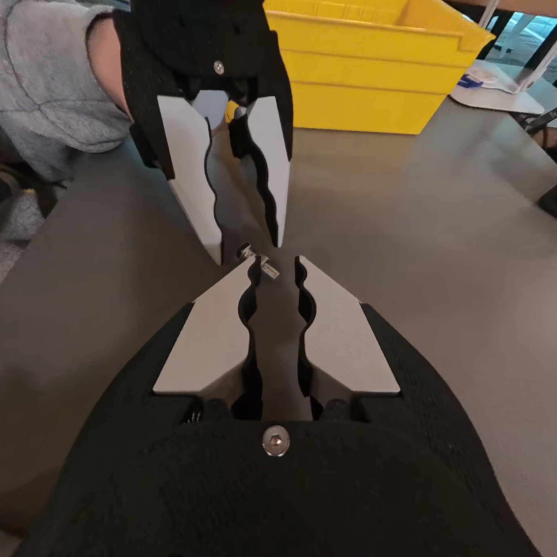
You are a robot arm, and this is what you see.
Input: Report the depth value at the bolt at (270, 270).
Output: 18.2 centimetres
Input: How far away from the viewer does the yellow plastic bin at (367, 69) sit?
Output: 25.0 centimetres
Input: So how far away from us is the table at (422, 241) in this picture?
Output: 22.6 centimetres
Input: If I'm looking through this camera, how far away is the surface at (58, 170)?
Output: 23.9 centimetres
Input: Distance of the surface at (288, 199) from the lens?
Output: 23.7 centimetres
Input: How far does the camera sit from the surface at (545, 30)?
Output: 262.0 centimetres
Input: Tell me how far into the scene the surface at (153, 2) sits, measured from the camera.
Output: 11.0 centimetres
